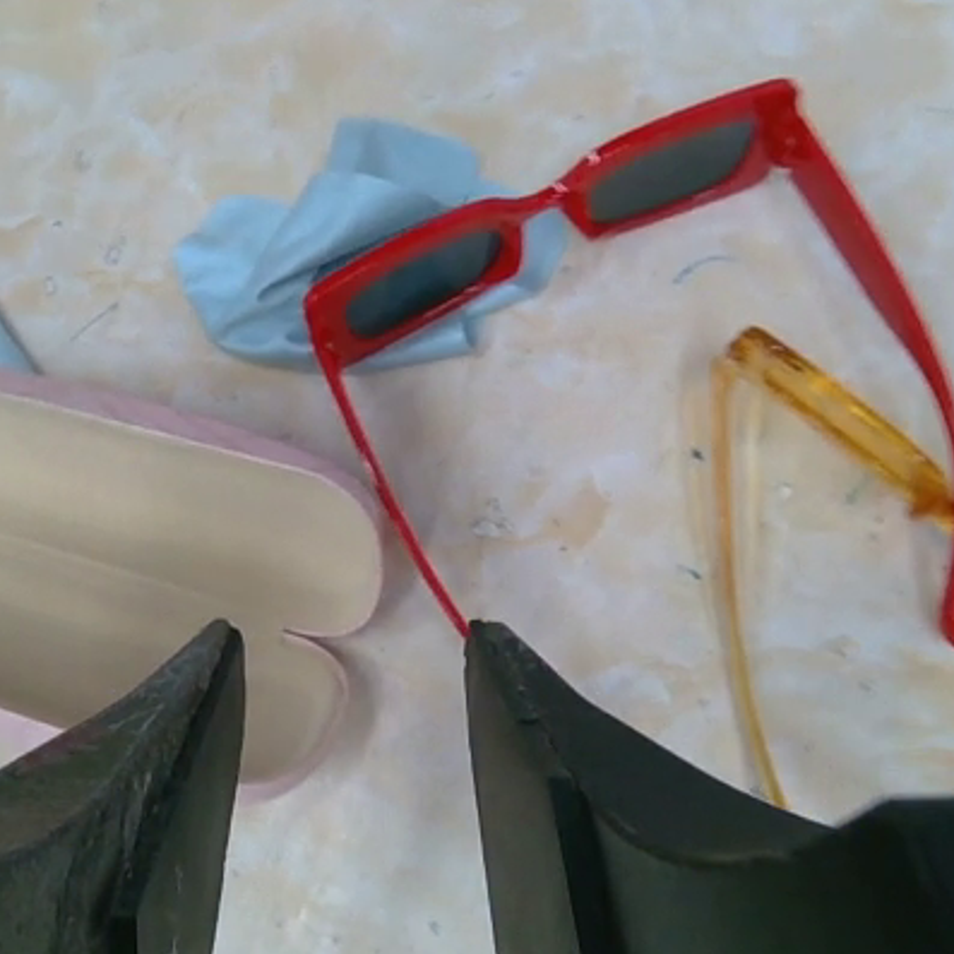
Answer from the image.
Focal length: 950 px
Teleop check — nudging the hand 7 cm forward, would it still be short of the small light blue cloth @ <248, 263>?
yep
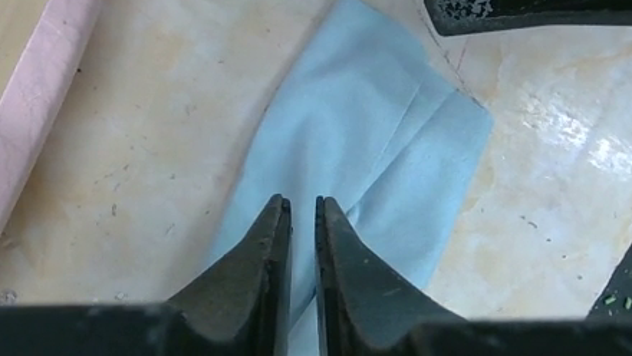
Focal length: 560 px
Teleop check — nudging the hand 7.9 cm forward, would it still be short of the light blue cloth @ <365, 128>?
nope
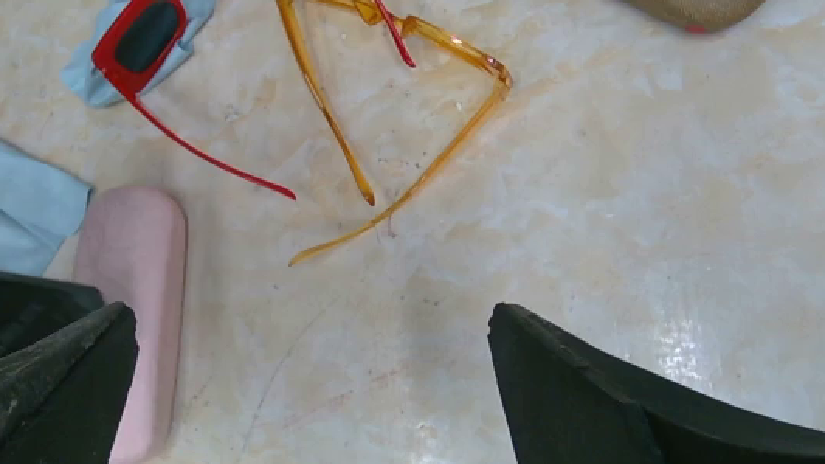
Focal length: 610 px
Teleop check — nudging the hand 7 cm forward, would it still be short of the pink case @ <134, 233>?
yep
